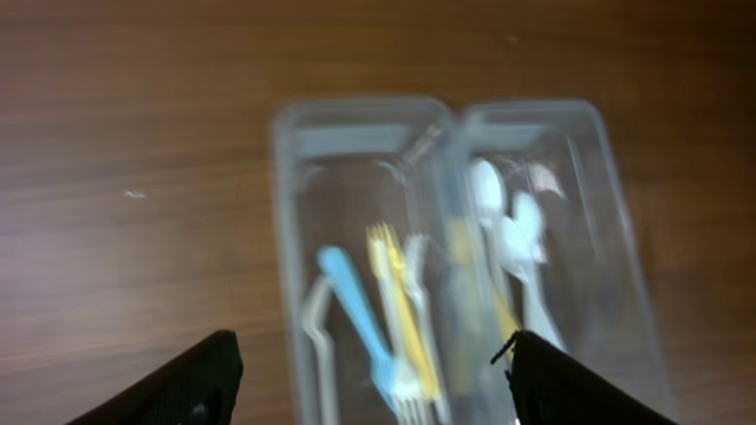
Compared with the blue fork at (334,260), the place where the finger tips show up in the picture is lower.
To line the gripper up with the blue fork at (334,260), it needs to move 3.7 centimeters left.
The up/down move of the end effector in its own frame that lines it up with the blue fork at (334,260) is 11.6 centimeters down.
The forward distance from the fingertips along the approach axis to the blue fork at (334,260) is 21.9 centimeters.
